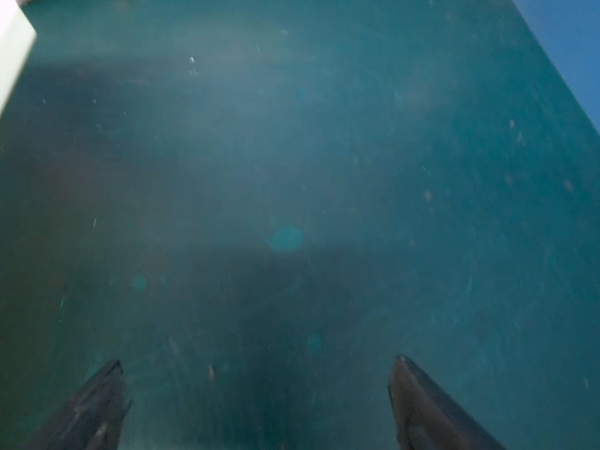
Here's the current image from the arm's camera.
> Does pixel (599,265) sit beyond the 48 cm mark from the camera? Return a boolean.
False
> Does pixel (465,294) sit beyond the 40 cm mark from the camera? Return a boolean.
False
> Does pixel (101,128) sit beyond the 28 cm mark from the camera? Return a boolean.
False
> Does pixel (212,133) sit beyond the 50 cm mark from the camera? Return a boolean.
False
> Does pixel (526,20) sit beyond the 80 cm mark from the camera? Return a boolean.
False
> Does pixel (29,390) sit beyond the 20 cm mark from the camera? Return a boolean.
False
